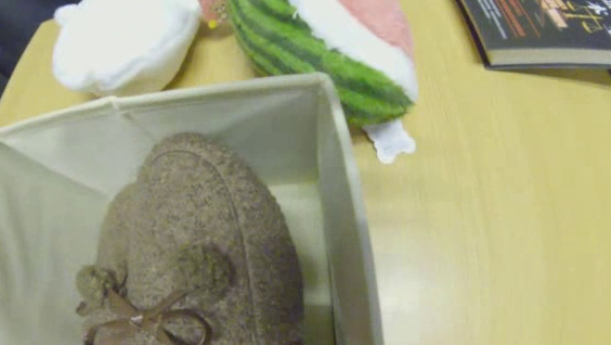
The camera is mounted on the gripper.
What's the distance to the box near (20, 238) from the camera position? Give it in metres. roughly 0.156 metres
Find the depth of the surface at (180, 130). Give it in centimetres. roughly 16.7 centimetres
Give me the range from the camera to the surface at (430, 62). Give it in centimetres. roughly 34.9 centimetres
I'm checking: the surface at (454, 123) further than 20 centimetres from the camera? yes
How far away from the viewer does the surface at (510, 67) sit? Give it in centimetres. roughly 33.4 centimetres
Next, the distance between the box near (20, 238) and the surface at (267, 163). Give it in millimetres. roughly 172 millimetres
